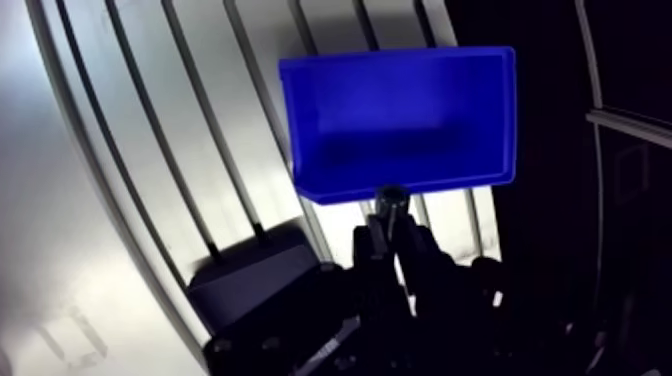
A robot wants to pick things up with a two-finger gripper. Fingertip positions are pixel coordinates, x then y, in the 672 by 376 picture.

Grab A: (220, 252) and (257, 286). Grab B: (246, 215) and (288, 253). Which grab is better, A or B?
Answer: A

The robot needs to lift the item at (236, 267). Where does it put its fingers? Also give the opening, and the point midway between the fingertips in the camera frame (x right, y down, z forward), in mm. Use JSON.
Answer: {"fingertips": [[207, 247], [266, 291]], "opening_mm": 71, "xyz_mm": [-79, 74, 351]}

